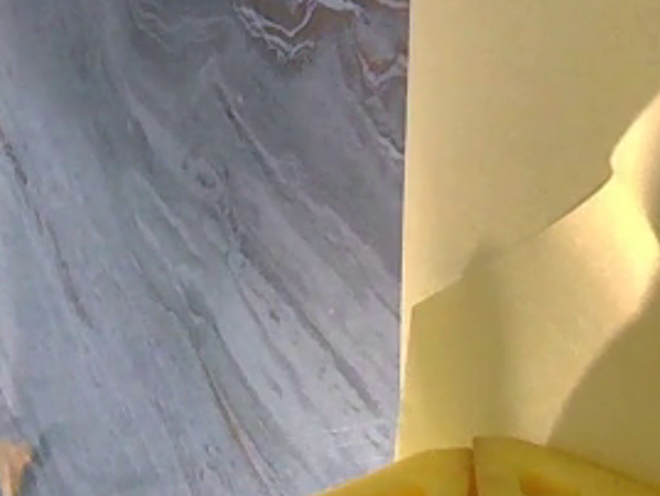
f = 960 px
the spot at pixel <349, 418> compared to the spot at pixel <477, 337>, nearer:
spot at pixel <477, 337>
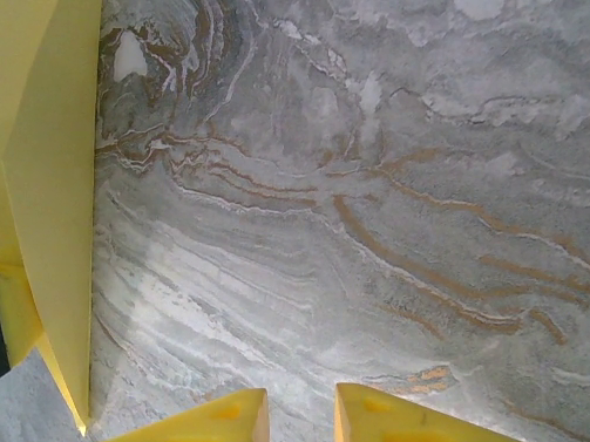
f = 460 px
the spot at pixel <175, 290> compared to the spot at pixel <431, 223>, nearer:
spot at pixel <431, 223>
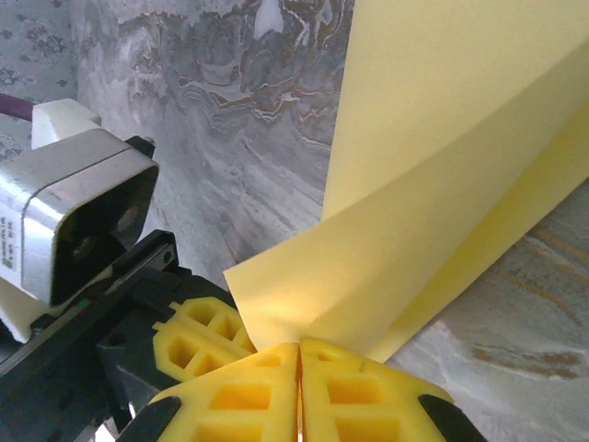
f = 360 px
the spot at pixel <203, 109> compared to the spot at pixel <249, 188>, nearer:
spot at pixel <249, 188>
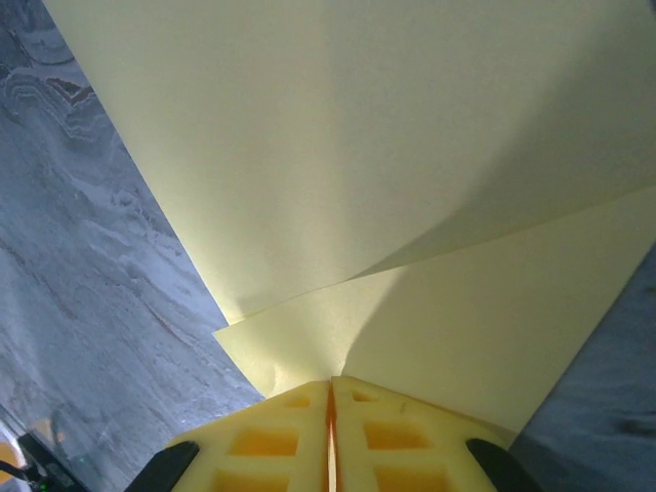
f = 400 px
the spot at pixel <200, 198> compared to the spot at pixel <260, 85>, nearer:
spot at pixel <260, 85>
